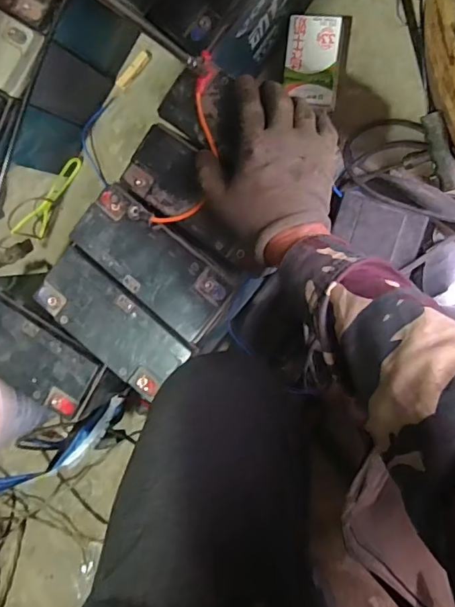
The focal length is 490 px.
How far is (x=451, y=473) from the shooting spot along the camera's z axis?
26.0cm

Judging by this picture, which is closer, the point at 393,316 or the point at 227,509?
the point at 393,316

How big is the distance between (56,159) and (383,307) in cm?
51.3

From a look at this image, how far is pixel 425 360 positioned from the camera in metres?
0.292

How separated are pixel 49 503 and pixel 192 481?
1.390ft

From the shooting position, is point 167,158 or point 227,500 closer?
point 227,500

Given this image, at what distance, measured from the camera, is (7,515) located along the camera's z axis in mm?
793

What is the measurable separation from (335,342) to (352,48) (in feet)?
1.394

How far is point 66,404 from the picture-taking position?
1.838 ft

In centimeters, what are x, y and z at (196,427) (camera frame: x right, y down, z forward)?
(-2.4, 10.3, 44.2)

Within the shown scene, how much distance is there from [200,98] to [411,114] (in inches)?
10.81

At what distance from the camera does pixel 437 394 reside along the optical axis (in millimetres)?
277

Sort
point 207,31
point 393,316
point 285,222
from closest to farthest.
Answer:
point 393,316 → point 285,222 → point 207,31

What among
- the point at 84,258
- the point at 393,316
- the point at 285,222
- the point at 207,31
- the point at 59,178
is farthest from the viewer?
the point at 59,178

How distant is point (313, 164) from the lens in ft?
1.399

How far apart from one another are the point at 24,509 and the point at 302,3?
794mm

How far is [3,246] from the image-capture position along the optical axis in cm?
73.2

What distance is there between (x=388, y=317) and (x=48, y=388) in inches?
15.11

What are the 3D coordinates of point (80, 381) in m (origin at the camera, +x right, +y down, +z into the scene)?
(-0.150, 0.077, 0.550)

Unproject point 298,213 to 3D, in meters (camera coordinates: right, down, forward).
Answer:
(0.064, -0.081, 0.424)

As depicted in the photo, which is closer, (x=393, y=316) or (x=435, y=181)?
(x=393, y=316)

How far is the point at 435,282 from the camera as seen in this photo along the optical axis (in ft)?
1.737

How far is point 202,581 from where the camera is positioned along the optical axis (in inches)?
16.14
